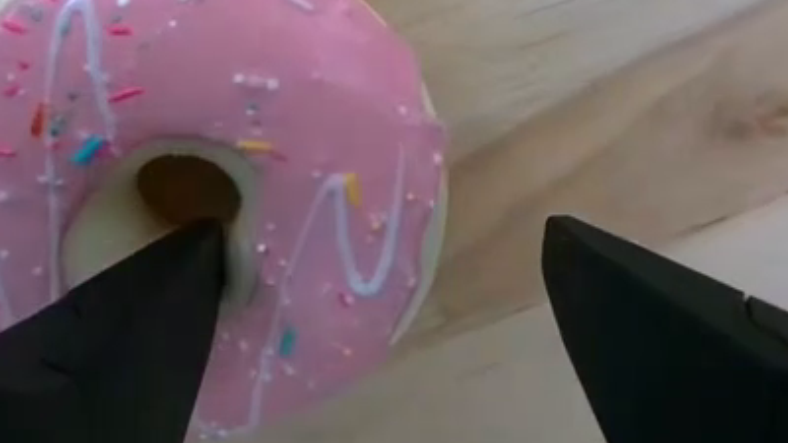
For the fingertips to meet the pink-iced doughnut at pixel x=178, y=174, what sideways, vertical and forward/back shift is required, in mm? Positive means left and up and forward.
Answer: (32, 17, -11)
